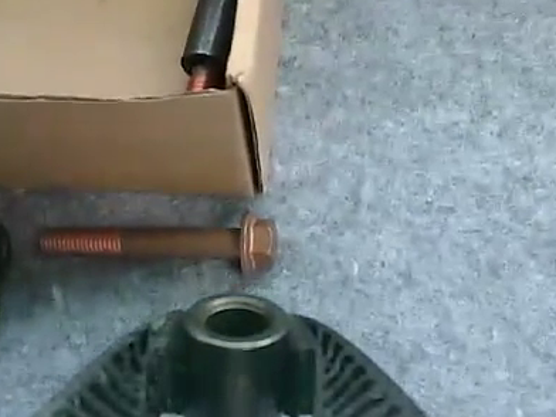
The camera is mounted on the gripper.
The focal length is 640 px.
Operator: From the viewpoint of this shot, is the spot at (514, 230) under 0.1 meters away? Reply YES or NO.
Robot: NO
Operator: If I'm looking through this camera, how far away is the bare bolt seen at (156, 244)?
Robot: Looks like 0.199 meters.
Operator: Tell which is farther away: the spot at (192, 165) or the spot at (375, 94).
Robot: The spot at (375, 94), it's more distant.
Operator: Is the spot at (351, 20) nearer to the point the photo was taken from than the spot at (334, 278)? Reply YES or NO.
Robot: NO
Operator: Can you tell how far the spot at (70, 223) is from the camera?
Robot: Close to 0.220 meters.
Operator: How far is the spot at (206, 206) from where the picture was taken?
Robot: It's 0.216 meters away.
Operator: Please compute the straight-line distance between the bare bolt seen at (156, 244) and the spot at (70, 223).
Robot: The distance is about 0.039 meters.
